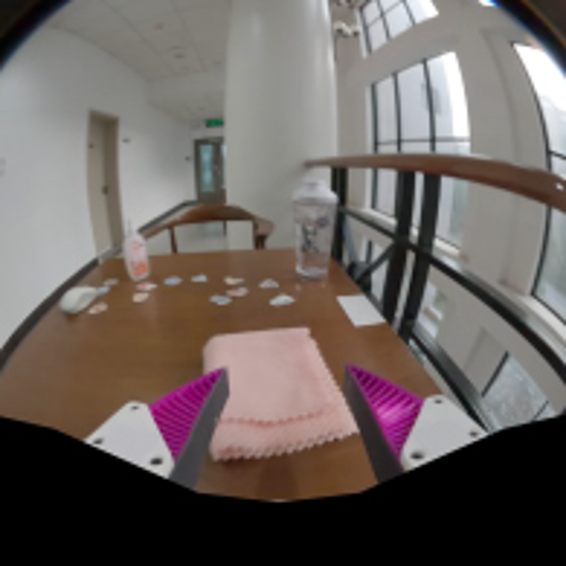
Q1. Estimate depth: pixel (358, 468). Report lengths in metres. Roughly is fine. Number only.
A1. 0.2

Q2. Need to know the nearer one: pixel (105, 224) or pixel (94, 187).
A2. pixel (94, 187)

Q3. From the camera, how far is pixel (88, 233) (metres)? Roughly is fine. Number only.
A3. 2.5

